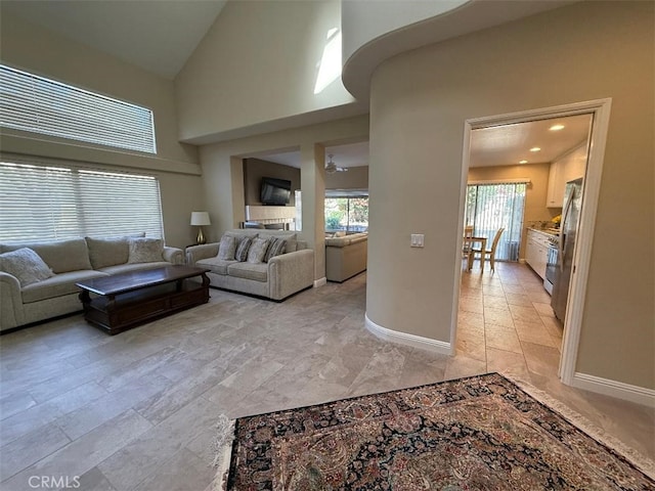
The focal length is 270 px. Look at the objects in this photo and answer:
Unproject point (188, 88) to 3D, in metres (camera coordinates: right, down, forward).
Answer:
(-2.62, -2.97, 5.07)

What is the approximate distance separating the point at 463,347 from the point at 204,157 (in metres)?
5.84

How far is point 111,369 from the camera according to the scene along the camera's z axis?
2340 mm

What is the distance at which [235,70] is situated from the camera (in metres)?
4.49

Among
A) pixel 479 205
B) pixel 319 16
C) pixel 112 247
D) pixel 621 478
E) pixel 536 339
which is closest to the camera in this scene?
pixel 621 478

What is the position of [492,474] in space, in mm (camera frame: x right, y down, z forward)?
(869, 1202, 1410)

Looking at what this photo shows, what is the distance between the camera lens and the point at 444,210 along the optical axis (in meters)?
2.41

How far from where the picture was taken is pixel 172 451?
1555mm

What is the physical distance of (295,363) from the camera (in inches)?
95.7

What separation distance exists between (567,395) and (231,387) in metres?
2.56

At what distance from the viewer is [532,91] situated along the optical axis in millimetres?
2020

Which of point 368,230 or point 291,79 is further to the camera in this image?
point 291,79

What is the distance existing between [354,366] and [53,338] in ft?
10.7

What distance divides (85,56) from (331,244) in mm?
4754

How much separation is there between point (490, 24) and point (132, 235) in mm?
5612

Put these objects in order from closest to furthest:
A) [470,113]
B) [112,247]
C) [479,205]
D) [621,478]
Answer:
[621,478] < [470,113] < [112,247] < [479,205]

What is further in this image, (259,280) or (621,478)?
(259,280)

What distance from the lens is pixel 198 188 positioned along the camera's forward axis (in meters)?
5.84

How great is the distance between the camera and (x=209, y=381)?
86.4 inches

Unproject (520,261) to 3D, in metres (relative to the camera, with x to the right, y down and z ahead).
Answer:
(4.85, 0.40, 6.75)

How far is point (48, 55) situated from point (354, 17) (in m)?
4.36

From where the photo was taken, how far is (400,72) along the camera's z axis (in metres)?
2.45

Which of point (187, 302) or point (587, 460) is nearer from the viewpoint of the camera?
point (587, 460)
